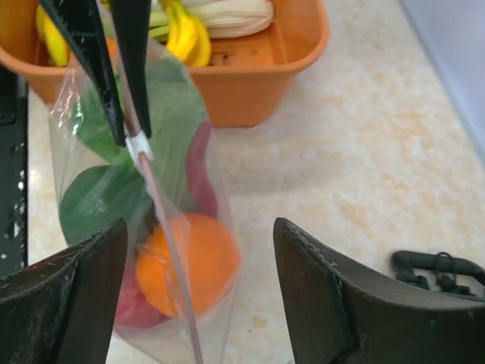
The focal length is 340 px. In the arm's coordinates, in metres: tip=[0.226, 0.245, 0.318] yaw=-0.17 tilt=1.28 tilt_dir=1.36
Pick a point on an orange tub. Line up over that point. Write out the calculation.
Orange tub: at (253, 72)
Where the gripper would land: (188, 254)
Error right in the picture ≈ 0.070 m
Error up in the picture ≈ 0.207 m
Picture right, in the arm's axes = (cos(yaw), sin(yaw)) = (cos(-0.17), sin(-0.17)) = (0.986, -0.169)
Picture up, in the arm's axes = (-sin(yaw), cos(yaw)) = (0.169, 0.986)
Move = error right * picture right + error up * picture up = 0.070 * (0.986, -0.169) + 0.207 * (0.169, 0.986) = (0.104, 0.192) m
Goal = tip + move = (0.226, 0.245) + (0.104, 0.192) = (0.330, 0.437) m
Length of the move = sqrt(0.104^2 + 0.192^2) = 0.218 m
Already lined up (within 0.02 m)? 0.218 >= 0.02, so no
